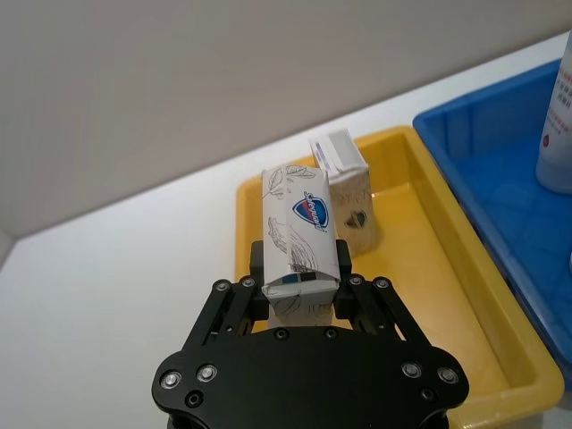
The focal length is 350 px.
What's the front-to-back distance from the pale leafy-print carton at 298,228 to the small yellow bin at 420,268, relative to the camera? Give it in inches. Answer in JSON. -> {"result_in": 5.9}
What's the front-to-back distance from the spot at pixel 458,329 to the spot at pixel 525,143, relative to the camera? Give it in inches. Answer in JSON. -> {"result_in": 3.1}
What's the front-to-back distance from the spot at pixel 436,376 to the spot at pixel 261,155, relative to the camera? Give it in inches. Answer in JSON. -> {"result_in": 15.6}
What's the front-to-back distance from the spot at pixel 325,264 to the spot at pixel 43,327, relative to the camera? Give it in inches. Answer in JSON. -> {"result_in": 10.2}
How far does the spot at pixel 114,30 lie from the point of view of this shot? Give it in inches. Answer in JSON. -> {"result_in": 14.6}
